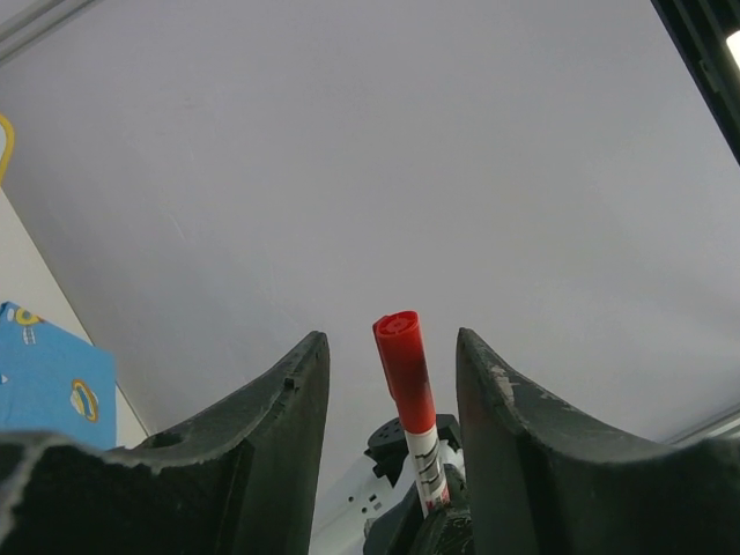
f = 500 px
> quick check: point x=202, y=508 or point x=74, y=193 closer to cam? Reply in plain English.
Looking at point x=202, y=508 and point x=74, y=193, what sits nearer the lens is point x=202, y=508.
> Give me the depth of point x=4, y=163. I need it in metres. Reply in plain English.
The distance from the camera to point x=4, y=163 is 0.414 metres.
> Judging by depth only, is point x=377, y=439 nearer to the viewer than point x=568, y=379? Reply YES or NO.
YES
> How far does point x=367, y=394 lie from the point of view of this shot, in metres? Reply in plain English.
Relative to the camera, point x=367, y=394 sits at a depth of 0.767 metres.
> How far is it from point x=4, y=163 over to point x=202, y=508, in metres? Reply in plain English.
The distance separating point x=4, y=163 and point x=202, y=508 is roughly 0.470 metres.
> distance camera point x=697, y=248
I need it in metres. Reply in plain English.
The camera sees point x=697, y=248 at a depth of 0.696 metres.
